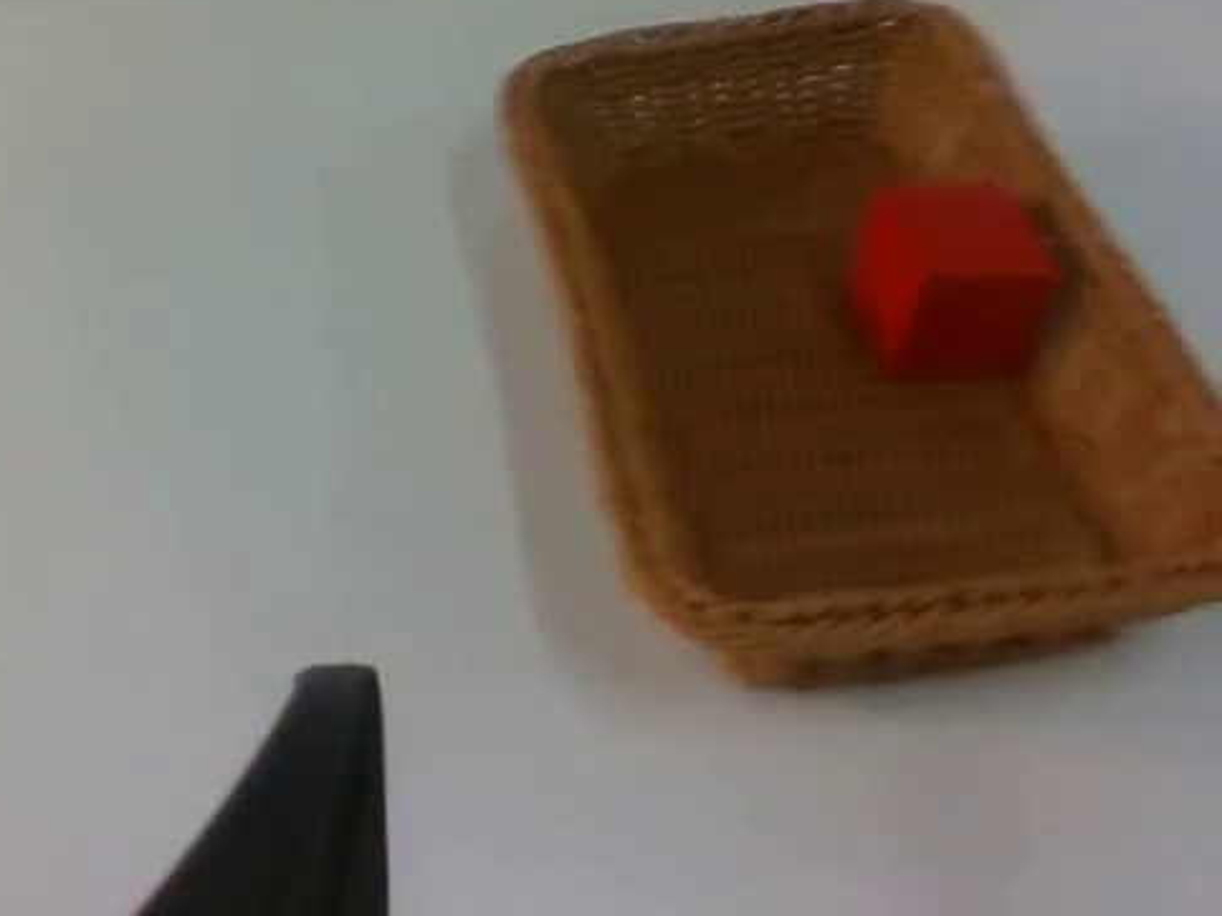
Camera distance of the red block?
A) 0.277m
B) 0.526m
C) 0.077m
D) 0.146m
B
What is the distance between the camera and the basket?
A) 0.518m
B) 0.314m
A
What width must the gripper clear to close on the red block?
A) 0.076m
B) 0.137m
C) 0.438m
D) 0.244m
A
